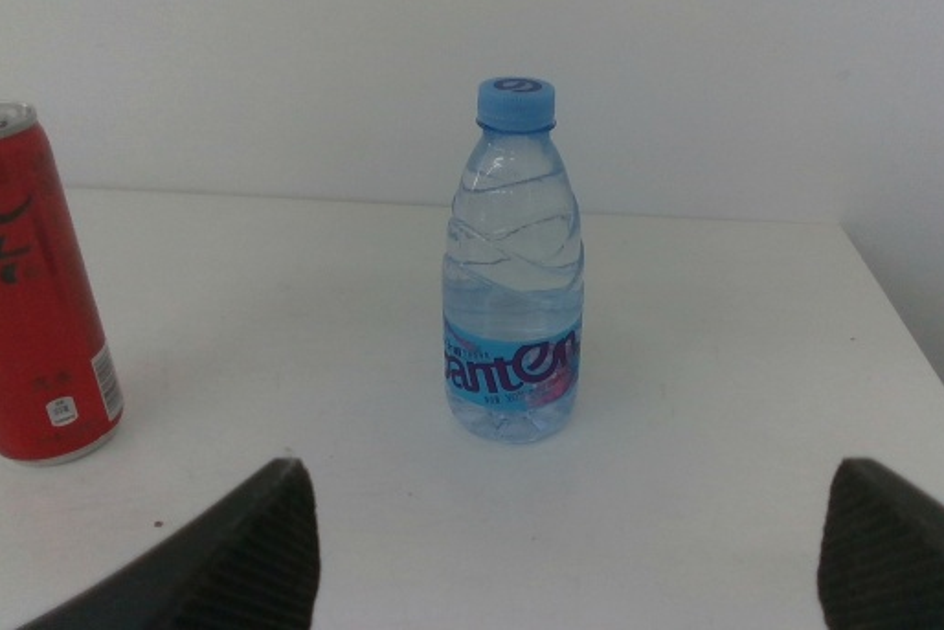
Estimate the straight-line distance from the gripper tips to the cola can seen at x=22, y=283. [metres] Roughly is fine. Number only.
0.30
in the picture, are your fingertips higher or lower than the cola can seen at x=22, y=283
lower
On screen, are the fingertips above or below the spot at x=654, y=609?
above
